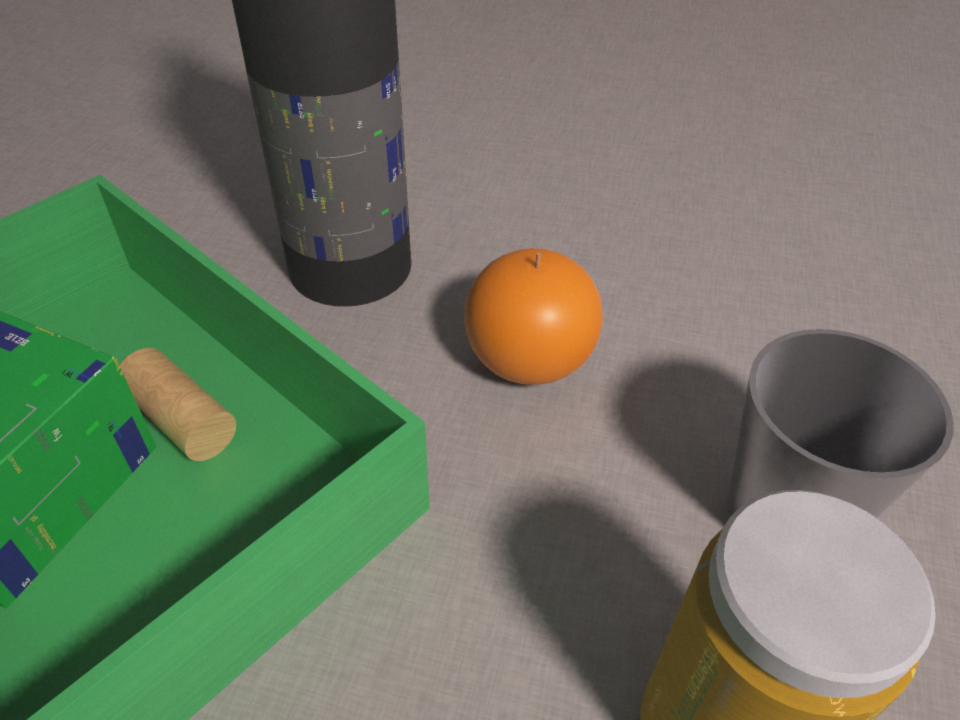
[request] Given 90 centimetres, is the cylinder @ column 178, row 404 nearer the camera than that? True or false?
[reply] true
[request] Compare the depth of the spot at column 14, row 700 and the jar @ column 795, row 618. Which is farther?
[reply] the spot at column 14, row 700
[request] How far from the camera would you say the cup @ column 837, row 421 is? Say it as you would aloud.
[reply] forty-two centimetres
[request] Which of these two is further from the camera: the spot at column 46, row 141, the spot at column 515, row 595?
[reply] the spot at column 46, row 141
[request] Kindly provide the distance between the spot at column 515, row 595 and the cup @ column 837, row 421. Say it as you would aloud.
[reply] nineteen centimetres
